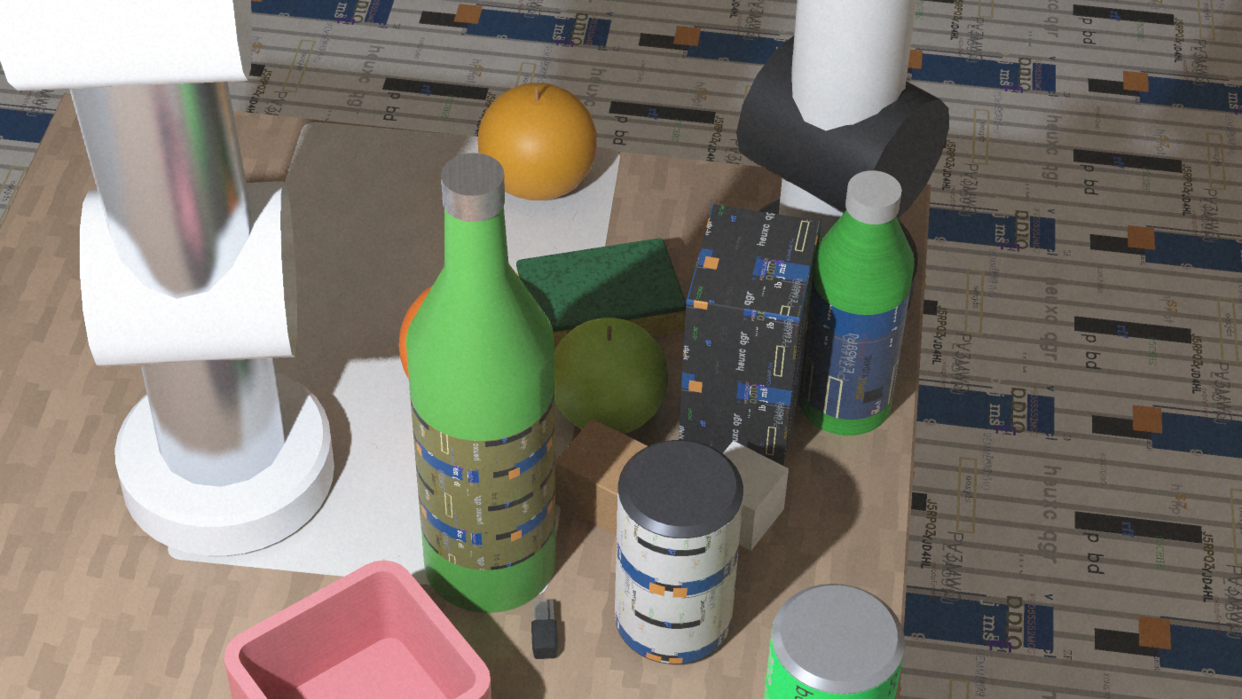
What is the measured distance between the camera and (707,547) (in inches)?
44.61

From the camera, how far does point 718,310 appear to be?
1.218 meters

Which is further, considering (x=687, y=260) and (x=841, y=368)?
(x=687, y=260)

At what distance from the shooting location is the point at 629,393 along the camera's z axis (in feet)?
4.196

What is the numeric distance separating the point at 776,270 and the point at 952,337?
3.938ft

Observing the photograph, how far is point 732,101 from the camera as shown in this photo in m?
2.664

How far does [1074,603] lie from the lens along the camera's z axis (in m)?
2.159

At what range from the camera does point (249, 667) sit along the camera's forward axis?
115.3cm

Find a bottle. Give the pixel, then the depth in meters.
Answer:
(483, 408), 1.103 meters

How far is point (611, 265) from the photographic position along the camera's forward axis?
138.5 centimetres

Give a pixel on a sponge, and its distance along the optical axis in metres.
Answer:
(608, 286), 1.372 metres

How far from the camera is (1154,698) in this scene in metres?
2.085

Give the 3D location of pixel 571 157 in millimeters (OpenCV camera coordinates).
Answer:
(-32, -125, 1418)

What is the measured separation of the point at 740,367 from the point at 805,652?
227mm

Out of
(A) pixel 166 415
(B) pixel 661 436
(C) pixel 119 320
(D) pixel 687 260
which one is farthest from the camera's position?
(D) pixel 687 260

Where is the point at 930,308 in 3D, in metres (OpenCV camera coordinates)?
(0.345, -0.046, 2.432)

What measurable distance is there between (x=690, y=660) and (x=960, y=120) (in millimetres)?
1557

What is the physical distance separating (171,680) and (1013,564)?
1.183m

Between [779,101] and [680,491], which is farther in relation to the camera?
[779,101]
